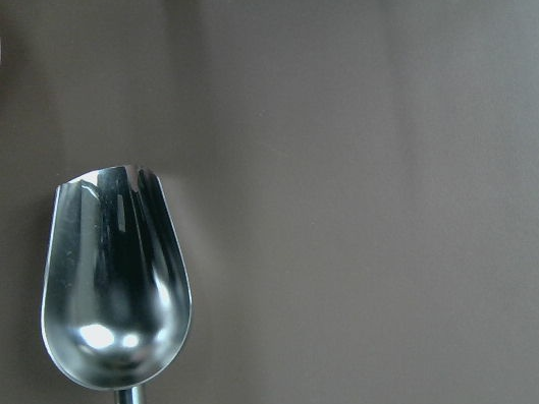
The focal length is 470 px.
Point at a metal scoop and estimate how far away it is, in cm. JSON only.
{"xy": [116, 309], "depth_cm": 31.3}
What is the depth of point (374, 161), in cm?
33.4
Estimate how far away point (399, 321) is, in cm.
34.1
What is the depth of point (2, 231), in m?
0.335
